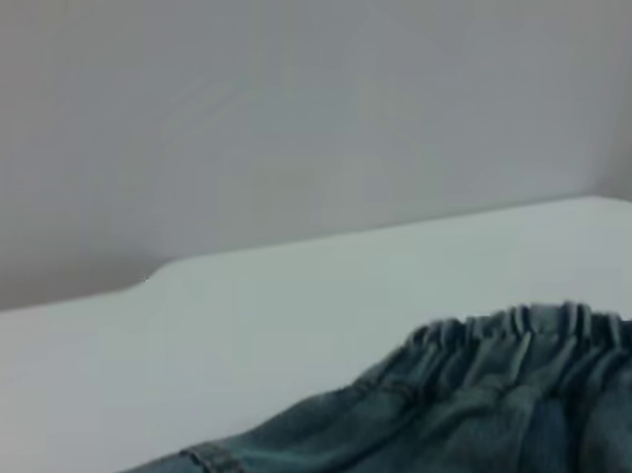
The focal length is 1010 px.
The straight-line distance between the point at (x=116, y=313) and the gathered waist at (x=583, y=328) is 206 millimeters.
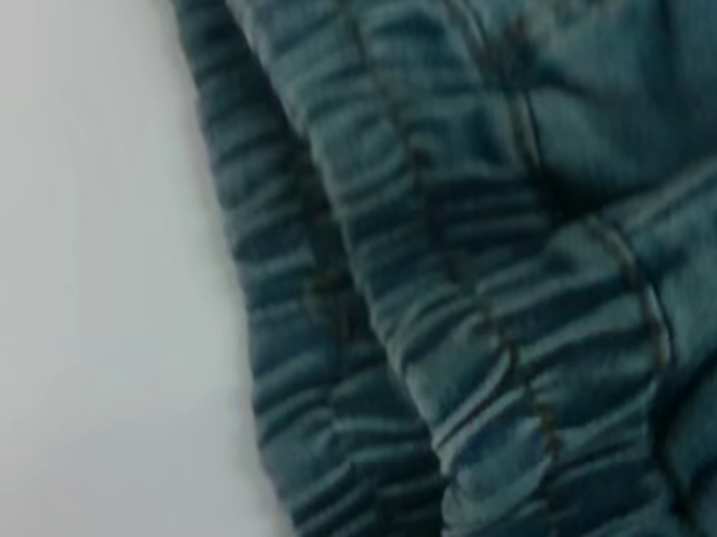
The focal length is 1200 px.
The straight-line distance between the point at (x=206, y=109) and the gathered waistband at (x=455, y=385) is 73 millimeters.
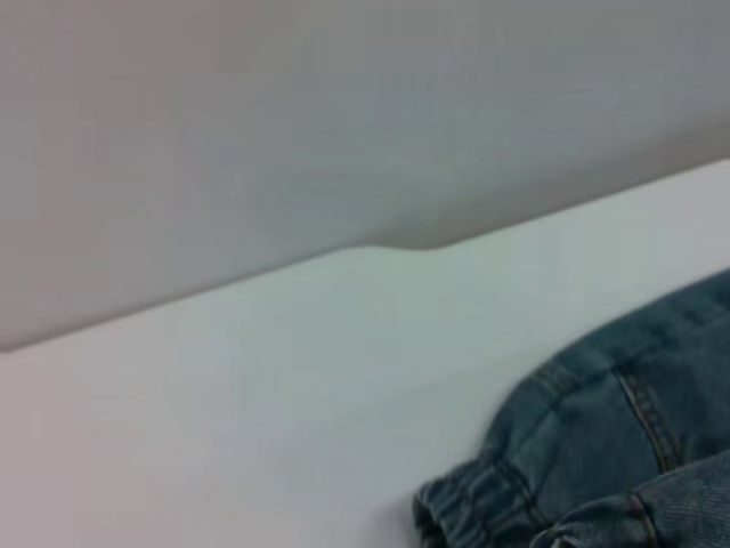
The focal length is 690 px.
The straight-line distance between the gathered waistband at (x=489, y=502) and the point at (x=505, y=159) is 228 millimeters.
